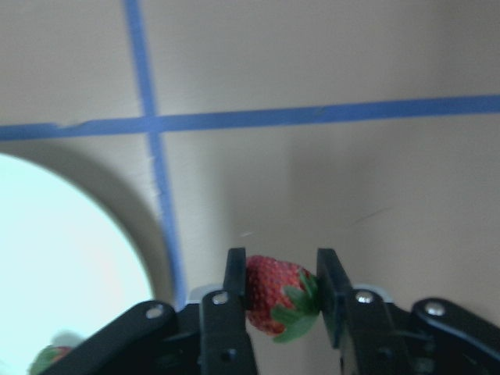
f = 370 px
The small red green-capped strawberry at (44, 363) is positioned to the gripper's left.
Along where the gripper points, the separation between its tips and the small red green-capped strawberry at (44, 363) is 0.06m.
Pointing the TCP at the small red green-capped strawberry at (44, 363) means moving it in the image down.
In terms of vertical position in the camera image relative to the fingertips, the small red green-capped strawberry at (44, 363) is further down.
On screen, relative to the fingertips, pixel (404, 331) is lower.
